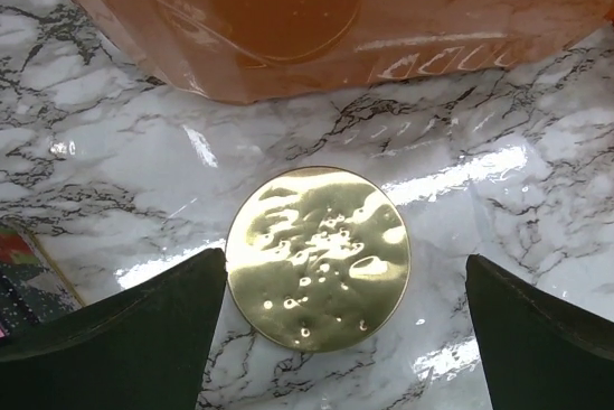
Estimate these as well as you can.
remaining fingertip advance to the round dimpled gold metal lid?
Answer: 32 mm
Should the jaws be shifted right to match up with the round dimpled gold metal lid? Yes or no?
Answer: no
